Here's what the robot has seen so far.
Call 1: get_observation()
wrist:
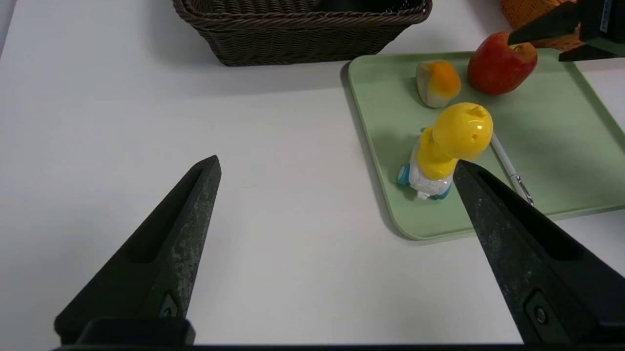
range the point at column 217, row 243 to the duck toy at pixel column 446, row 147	244 millimetres
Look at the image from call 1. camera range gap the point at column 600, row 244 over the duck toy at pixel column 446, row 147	78 millimetres
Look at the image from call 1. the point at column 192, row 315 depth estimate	289 millimetres
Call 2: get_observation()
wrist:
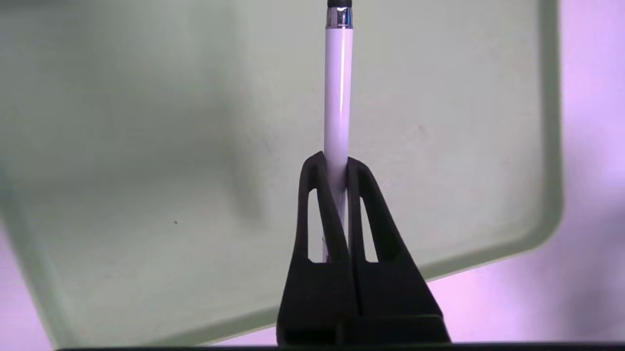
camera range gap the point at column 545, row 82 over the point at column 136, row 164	42 millimetres
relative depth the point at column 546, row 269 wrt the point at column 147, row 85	80 millimetres
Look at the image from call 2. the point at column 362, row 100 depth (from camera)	219 millimetres
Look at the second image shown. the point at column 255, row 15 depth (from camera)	198 millimetres
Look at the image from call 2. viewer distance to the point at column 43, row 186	191 millimetres
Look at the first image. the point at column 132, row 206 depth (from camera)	326 millimetres
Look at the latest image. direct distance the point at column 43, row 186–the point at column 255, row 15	169 millimetres
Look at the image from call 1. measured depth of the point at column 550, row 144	429 millimetres
